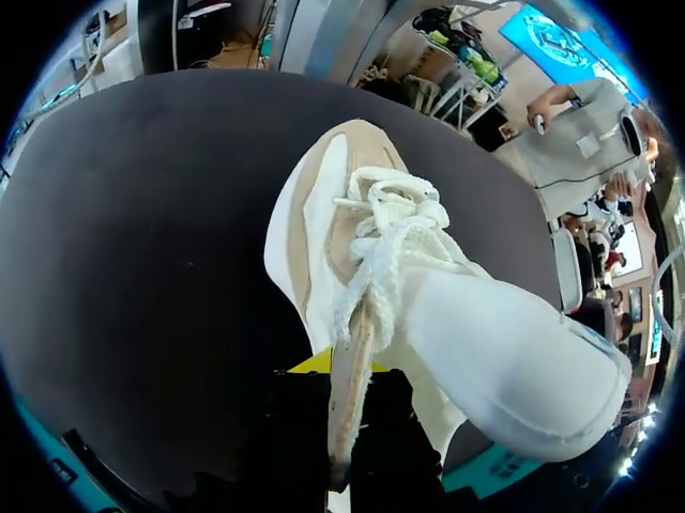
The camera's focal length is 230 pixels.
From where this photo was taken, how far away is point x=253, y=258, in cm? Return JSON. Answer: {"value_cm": 19.7}
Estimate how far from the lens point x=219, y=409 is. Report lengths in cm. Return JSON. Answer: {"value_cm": 15.0}
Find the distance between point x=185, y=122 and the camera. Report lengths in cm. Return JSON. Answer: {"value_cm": 20.1}
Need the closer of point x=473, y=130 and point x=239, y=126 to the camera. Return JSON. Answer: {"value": "point x=239, y=126"}
